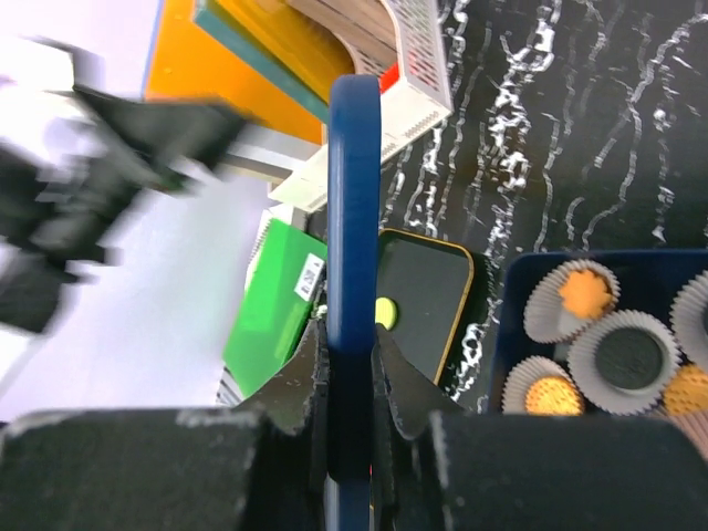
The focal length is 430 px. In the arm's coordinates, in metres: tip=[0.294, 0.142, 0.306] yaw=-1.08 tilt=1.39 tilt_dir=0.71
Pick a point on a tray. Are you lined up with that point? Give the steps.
Tray: at (426, 273)
Going straight down, the gripper lands at: (659, 393)
Error right in the picture ≈ -0.211 m
Error up in the picture ≈ 0.166 m
Picture right, in the arm's axes = (cos(yaw), sin(yaw)) = (cos(-1.08), sin(-1.08)) = (0.471, -0.882)
Picture up, in the arm's axes = (-sin(yaw), cos(yaw)) = (0.882, 0.471)
Move = error right × picture right + error up × picture up = -0.211 × (0.471, -0.882) + 0.166 × (0.882, 0.471) = (0.047, 0.264) m
Target = tip + move = (0.294, 0.142) + (0.047, 0.264) = (0.341, 0.406) m
Distance to move = √(0.047² + 0.264²) = 0.268 m
Lined up (within 0.02 m)? 0.268 ≥ 0.02, so no
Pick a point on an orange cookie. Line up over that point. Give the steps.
Orange cookie: at (551, 395)
Going straight down, the gripper lands at: (659, 393)
Error right in the picture ≈ -0.075 m
Error up in the picture ≈ 0.006 m
Picture right, in the arm's axes = (cos(yaw), sin(yaw)) = (cos(-1.08), sin(-1.08)) = (0.471, -0.882)
Picture up, in the arm's axes = (-sin(yaw), cos(yaw)) = (0.882, 0.471)
Move = error right × picture right + error up × picture up = -0.075 × (0.471, -0.882) + 0.006 × (0.882, 0.471) = (-0.030, 0.069) m
Target = tip + move = (0.294, 0.142) + (-0.030, 0.069) = (0.264, 0.211) m
Distance to move = √((-0.030)² + 0.069²) = 0.075 m
Already lined up (within 0.02 m)? 0.075 ≥ 0.02, so no
